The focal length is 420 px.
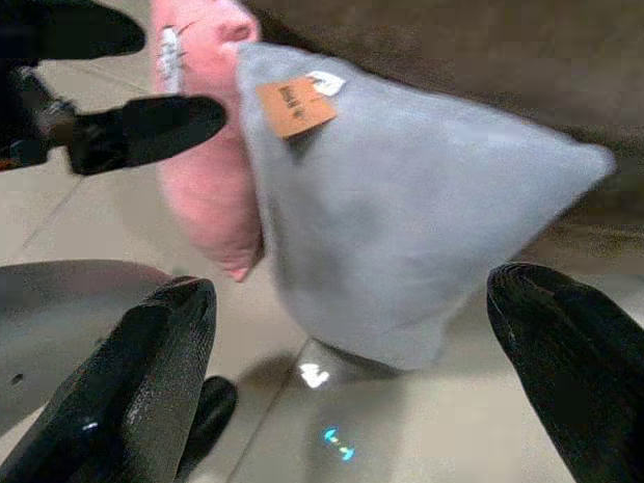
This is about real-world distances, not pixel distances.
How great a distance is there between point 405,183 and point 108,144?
0.186m

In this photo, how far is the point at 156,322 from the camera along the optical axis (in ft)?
0.239

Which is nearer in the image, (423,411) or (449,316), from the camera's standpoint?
(449,316)

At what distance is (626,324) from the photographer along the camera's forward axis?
69mm

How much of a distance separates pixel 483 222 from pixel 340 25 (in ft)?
0.704

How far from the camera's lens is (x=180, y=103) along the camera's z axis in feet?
0.657

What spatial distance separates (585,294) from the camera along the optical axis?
77 mm

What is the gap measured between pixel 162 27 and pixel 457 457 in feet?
2.113

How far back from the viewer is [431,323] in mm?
378

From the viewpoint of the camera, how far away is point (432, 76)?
32.1cm

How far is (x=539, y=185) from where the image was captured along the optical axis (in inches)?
10.19

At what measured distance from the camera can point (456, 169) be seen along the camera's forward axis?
0.904ft

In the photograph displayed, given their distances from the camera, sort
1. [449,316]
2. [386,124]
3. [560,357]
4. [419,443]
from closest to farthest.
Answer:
[560,357] → [386,124] → [449,316] → [419,443]

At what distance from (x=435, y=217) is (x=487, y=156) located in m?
0.051

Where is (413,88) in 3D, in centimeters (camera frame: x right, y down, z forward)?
(7.3, -12.2, 33.4)

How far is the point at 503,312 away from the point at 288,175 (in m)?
0.256

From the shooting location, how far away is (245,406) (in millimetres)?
606

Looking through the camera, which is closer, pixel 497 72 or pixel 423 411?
pixel 497 72

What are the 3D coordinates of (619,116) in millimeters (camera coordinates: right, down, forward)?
(199, -84, 278)

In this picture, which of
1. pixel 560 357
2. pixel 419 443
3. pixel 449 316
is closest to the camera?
pixel 560 357

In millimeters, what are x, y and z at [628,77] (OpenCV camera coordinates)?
(202, -108, 273)

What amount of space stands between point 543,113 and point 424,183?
101 millimetres

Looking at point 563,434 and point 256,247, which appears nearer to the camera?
point 563,434
